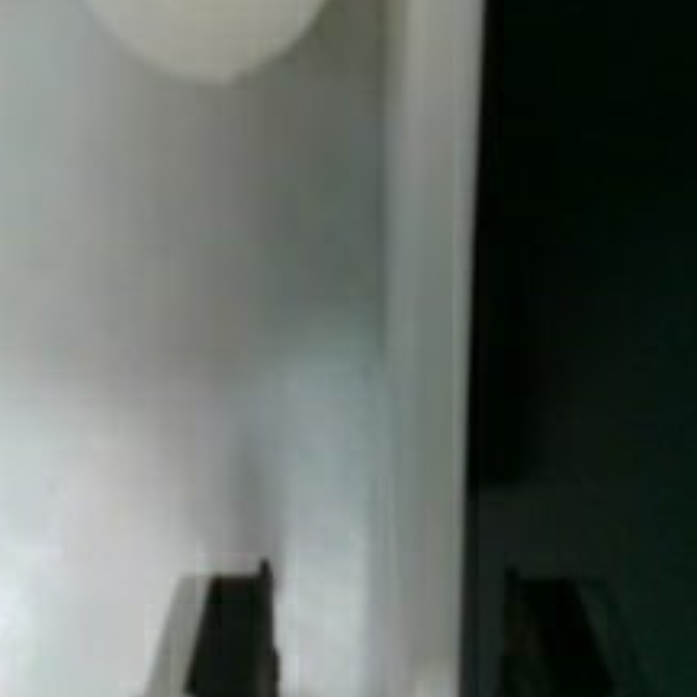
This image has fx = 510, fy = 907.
[request] What is the depth value of the spot at pixel (627, 284)? Measure in millimeters.
[reply] 90 mm.
[request] Compute the norm of the vector from the spot at pixel (181, 493) to the spot at pixel (627, 284). Measure in millimeters.
[reply] 83 mm.
[request] The spot at pixel (592, 525) is how far from the spot at pixel (30, 666)? Measure in millimeters.
[reply] 109 mm.
